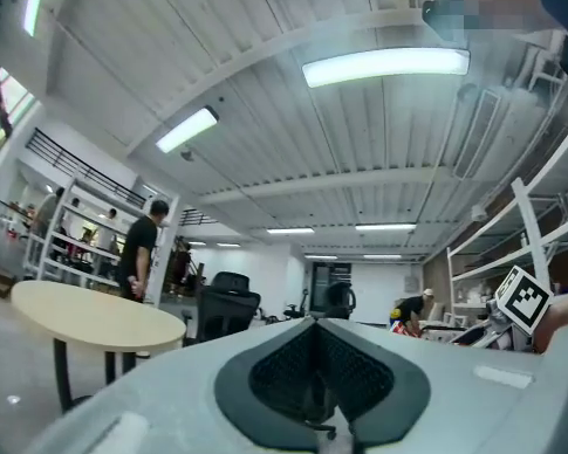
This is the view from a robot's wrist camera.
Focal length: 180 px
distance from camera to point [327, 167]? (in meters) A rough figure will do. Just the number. 2.4
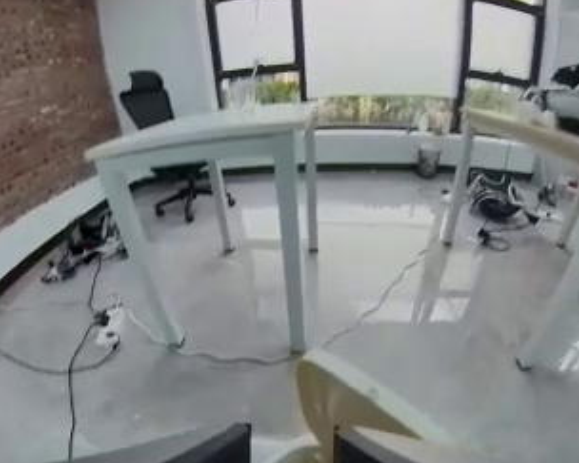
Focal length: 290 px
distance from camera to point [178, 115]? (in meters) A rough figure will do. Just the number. 2.9
